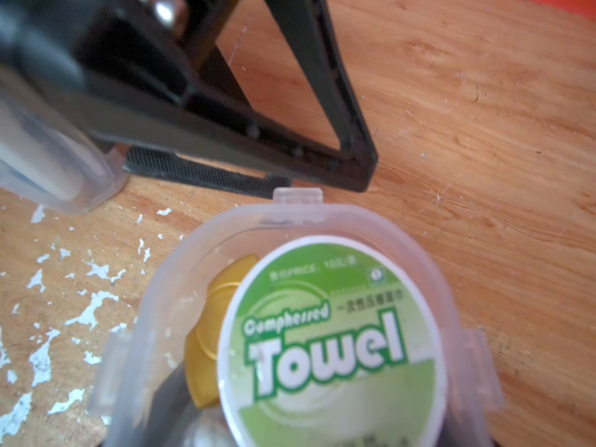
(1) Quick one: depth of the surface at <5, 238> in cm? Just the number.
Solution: 19.6
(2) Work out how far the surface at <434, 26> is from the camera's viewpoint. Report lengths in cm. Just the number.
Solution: 31.0
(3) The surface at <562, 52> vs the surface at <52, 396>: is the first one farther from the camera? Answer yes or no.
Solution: Yes.
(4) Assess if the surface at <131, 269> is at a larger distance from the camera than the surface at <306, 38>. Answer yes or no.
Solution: Yes.
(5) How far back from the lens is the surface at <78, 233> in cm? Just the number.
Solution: 20.0
